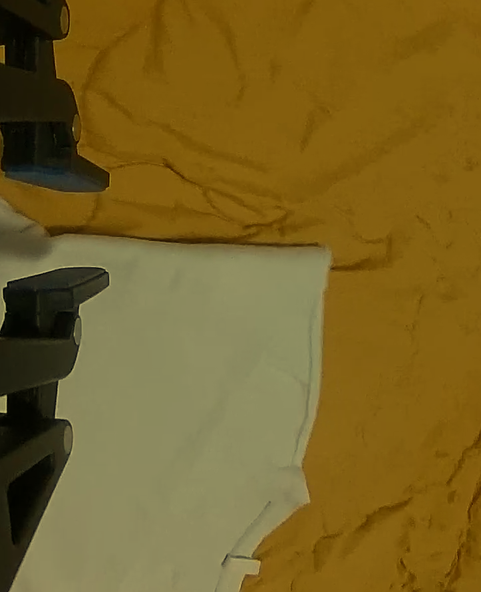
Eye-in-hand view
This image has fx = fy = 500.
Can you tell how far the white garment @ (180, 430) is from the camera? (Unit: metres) about 0.26m
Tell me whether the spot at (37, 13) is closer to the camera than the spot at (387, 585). yes
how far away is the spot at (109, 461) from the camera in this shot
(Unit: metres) about 0.24m
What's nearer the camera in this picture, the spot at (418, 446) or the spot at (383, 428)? the spot at (383, 428)
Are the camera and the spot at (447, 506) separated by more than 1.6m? no
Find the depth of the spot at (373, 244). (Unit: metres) about 0.35m
